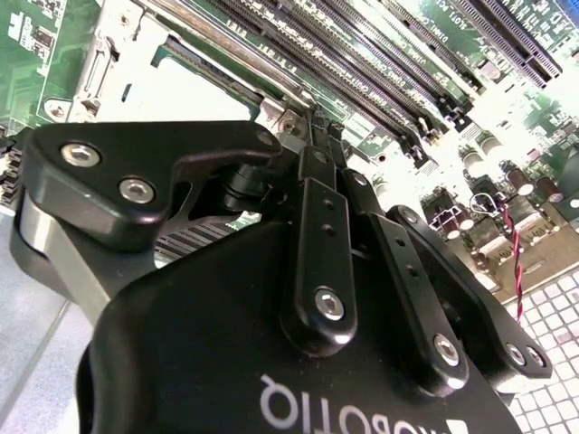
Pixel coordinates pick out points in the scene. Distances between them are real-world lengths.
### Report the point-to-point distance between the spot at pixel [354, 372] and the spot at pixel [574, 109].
14.8 centimetres

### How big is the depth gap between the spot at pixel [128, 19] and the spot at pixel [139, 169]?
4.1 centimetres

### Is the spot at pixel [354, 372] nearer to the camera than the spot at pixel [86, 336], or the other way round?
the spot at pixel [354, 372]

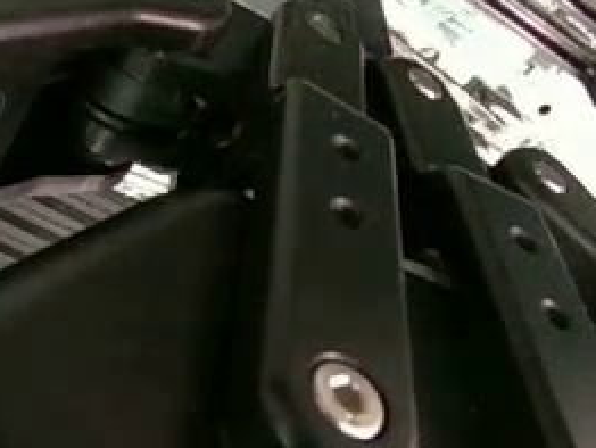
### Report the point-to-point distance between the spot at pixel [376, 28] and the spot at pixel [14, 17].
6.5 centimetres

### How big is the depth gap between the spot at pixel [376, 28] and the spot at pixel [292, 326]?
6.8 centimetres

